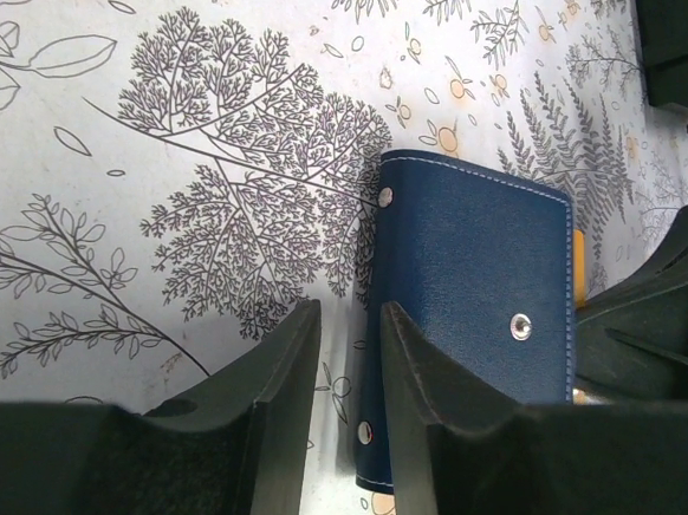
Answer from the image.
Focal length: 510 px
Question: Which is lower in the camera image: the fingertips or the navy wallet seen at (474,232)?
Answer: the fingertips

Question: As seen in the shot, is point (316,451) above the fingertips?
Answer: no

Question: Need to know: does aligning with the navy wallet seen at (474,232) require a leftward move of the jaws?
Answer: no

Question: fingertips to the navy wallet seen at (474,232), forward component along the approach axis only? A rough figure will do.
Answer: approximately 29 mm

